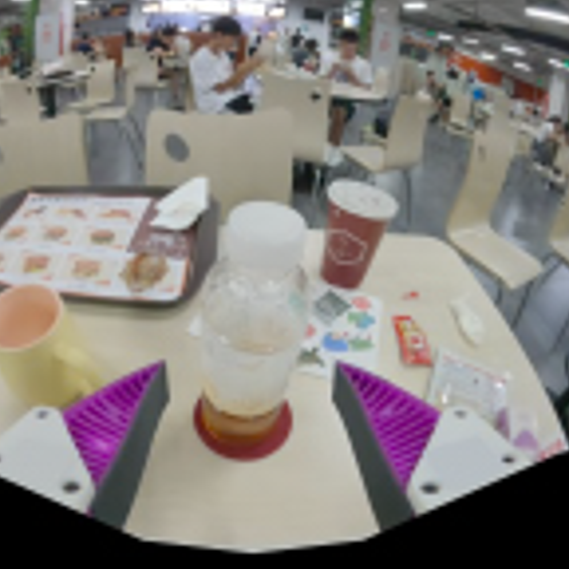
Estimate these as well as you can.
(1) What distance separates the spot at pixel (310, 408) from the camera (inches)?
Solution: Maybe 12.7 in.
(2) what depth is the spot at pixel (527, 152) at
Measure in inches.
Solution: 131.3 in.
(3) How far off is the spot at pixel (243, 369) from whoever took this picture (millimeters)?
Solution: 199 mm.
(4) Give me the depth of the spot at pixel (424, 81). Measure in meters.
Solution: The spot at pixel (424, 81) sits about 5.634 m away.
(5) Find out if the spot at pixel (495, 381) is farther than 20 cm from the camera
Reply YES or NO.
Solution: YES.
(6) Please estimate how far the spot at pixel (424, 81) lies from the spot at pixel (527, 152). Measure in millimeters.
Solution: approx 3335 mm
